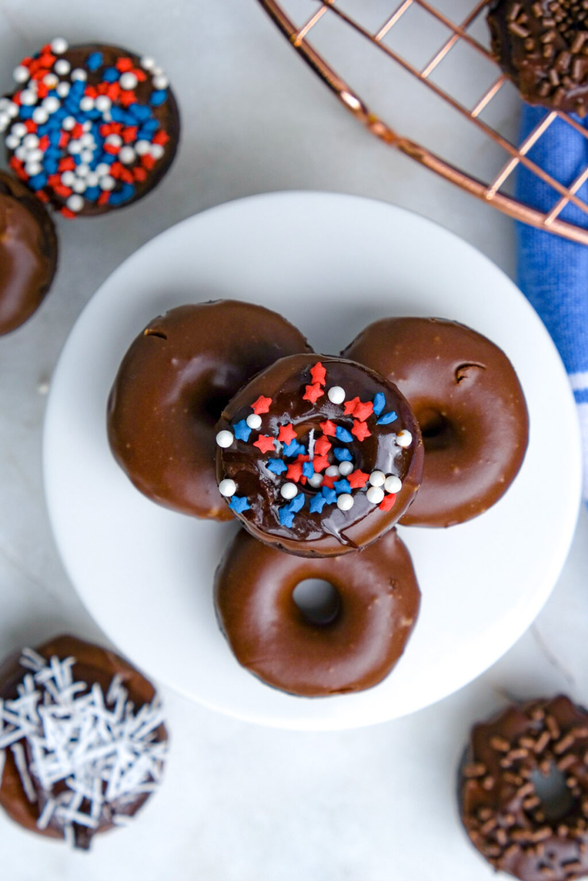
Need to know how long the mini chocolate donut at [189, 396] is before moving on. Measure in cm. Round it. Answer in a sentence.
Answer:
Physically, the mini chocolate donut at [189, 396] is about 6 cm in length.
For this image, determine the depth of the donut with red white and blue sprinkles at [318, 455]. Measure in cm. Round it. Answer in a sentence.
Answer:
From where the picture was taken, the donut with red white and blue sprinkles at [318, 455] is about 33 cm away.
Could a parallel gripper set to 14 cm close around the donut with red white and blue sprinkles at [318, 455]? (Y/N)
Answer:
Y
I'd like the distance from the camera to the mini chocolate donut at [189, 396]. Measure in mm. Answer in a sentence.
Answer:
The mini chocolate donut at [189, 396] sits 353 mm from the camera.
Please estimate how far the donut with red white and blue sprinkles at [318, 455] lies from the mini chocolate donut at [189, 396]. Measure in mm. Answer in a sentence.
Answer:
Going straight from the donut with red white and blue sprinkles at [318, 455] to the mini chocolate donut at [189, 396] covers 48 mm.
